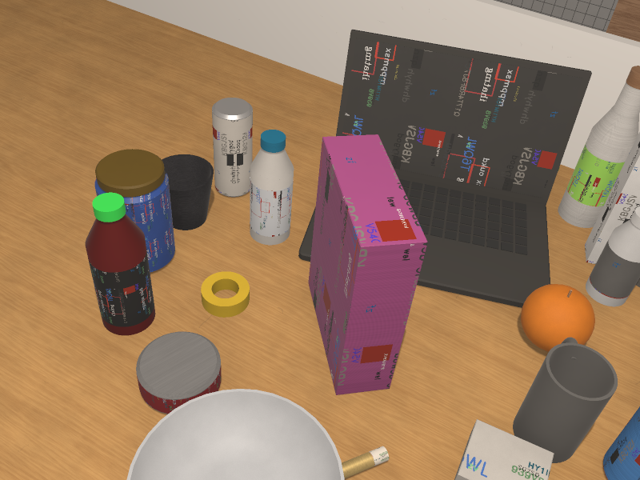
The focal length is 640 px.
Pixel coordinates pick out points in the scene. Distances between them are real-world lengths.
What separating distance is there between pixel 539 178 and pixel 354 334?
0.45 metres

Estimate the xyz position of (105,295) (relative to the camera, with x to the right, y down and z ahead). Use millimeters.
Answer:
(-226, 59, 677)

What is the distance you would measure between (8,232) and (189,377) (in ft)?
1.17

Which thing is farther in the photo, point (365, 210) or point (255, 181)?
point (255, 181)

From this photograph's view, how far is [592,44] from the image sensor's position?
0.97 metres

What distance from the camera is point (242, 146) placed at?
855 millimetres

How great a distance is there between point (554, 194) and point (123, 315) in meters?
0.66

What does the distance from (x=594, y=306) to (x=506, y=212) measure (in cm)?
18.2

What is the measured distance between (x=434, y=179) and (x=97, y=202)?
51.3cm

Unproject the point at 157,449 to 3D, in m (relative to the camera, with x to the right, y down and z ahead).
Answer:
(-0.150, 0.192, 0.590)

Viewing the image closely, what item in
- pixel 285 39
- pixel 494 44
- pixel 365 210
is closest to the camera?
pixel 365 210

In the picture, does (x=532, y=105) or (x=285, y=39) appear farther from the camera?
(x=285, y=39)

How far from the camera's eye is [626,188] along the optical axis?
784 millimetres

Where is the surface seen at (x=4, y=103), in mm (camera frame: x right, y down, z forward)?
(-513, -222, 1044)

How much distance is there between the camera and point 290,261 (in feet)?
2.71

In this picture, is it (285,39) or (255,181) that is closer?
(255,181)

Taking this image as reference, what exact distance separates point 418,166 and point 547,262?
0.23 metres

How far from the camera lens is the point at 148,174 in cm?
71.7

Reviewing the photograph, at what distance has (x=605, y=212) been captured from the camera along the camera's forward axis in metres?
0.84

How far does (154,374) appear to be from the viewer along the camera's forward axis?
2.108 ft

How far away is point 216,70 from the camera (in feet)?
3.87

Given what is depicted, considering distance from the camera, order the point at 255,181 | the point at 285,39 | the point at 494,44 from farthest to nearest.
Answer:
the point at 285,39 → the point at 494,44 → the point at 255,181

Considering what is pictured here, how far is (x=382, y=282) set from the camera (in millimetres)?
573
